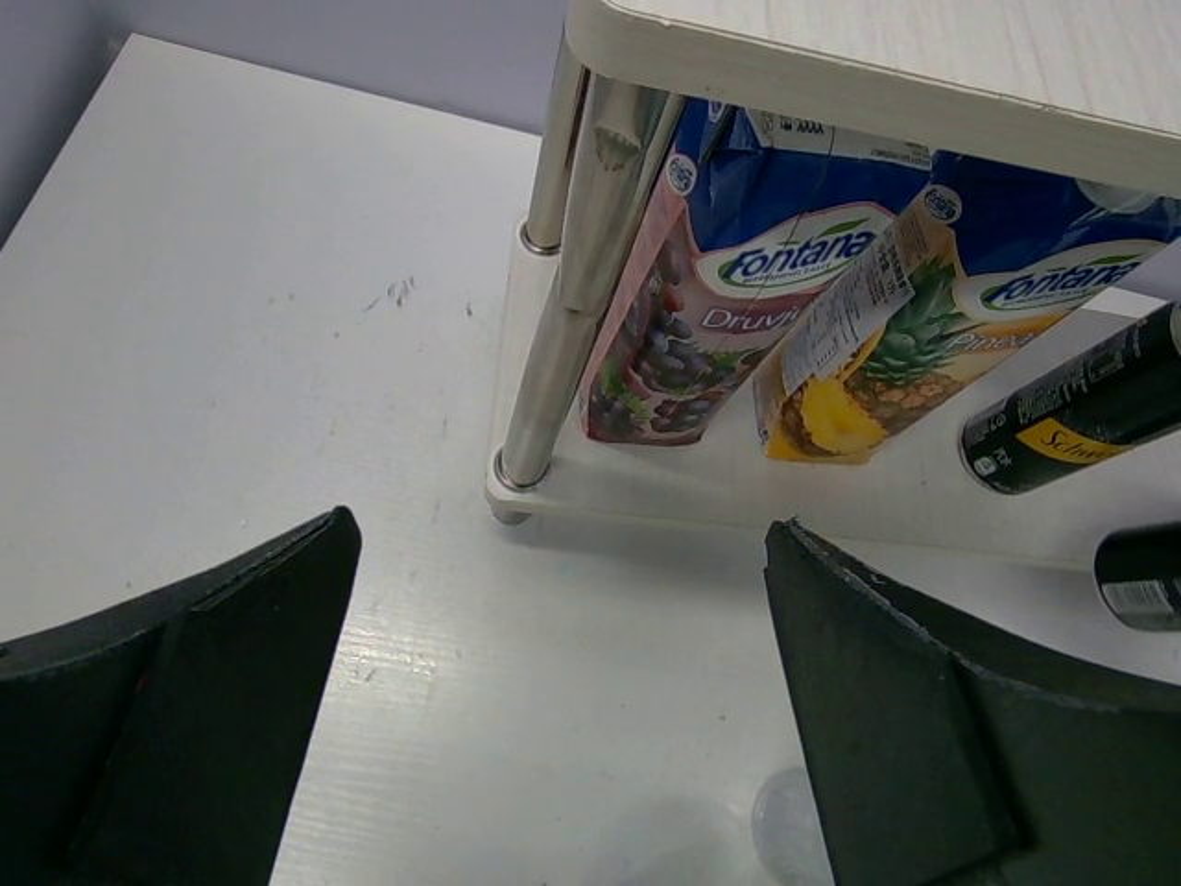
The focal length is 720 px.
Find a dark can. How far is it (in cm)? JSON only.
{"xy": [1109, 401], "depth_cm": 35.6}
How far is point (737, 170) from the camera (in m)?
0.222
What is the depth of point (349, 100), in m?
0.561
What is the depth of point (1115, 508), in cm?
46.4
